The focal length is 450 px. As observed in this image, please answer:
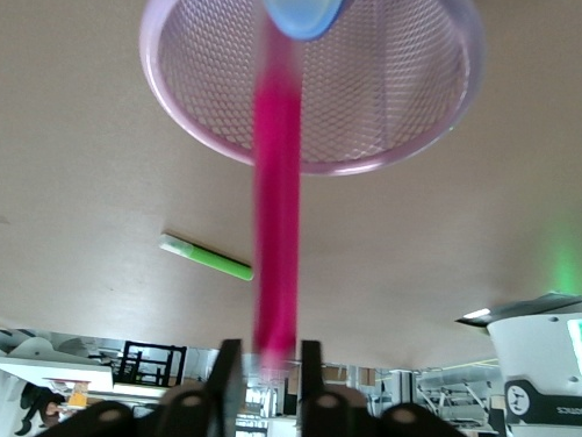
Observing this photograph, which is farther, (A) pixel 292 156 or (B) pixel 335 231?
(B) pixel 335 231

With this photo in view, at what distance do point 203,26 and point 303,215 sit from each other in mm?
289

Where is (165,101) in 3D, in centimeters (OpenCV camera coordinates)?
(-3.6, -3.4, 13.0)

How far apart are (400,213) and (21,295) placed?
2.256 ft

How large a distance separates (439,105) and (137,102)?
212 millimetres

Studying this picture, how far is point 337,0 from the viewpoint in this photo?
9.5cm

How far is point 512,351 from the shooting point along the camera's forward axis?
0.628m

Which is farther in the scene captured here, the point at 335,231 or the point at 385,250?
the point at 385,250

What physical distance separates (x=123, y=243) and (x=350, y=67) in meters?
0.421

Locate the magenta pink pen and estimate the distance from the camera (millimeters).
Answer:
(275, 238), 124 millimeters

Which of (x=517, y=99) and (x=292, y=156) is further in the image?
(x=517, y=99)

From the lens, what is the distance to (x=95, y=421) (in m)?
0.109

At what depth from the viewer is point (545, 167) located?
0.312 meters

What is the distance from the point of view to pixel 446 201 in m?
0.367

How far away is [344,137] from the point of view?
15.5 centimetres

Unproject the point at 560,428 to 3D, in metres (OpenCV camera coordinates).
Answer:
(0.339, 0.264, 0.558)

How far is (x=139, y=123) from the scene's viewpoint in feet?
0.995

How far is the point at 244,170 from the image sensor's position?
1.142 ft
